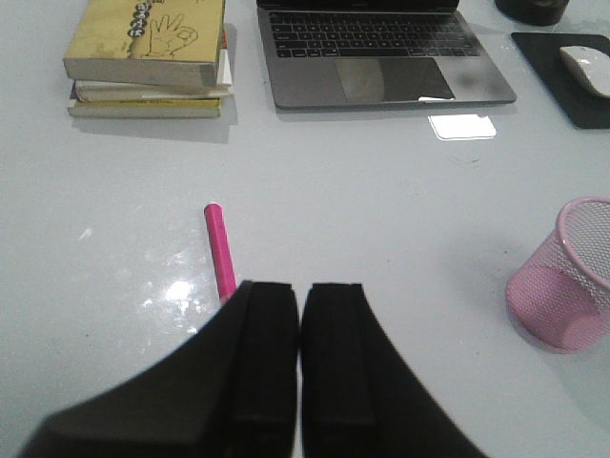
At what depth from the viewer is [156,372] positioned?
3.07 inches

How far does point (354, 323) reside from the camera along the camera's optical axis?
98mm

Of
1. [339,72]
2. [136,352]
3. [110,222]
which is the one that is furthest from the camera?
[339,72]

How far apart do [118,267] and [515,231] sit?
368 mm

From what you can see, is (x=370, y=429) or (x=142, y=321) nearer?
(x=370, y=429)

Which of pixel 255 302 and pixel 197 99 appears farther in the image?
pixel 197 99

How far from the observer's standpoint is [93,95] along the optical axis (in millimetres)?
481

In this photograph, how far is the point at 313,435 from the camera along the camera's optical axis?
72mm

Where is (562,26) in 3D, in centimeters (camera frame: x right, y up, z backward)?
(40.0, 28.2, -73.3)

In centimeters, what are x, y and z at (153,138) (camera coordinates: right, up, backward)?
(-15.7, 7.1, -48.6)

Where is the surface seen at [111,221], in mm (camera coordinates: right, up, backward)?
(-173, -12, -417)

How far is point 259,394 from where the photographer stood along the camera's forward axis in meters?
0.077

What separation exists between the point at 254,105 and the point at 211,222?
0.182 m

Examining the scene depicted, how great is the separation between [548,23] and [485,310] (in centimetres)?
53.6

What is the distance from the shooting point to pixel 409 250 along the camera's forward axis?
0.433 metres

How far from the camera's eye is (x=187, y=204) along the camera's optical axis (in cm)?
43.7

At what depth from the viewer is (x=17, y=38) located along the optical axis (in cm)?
56.3

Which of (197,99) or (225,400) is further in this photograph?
(197,99)

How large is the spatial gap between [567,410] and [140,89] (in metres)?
0.479

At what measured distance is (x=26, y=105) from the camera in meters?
0.495

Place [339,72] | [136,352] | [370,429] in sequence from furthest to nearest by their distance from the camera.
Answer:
[339,72] > [136,352] > [370,429]

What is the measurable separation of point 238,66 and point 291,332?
1.741ft

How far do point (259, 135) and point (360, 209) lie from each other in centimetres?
14.1
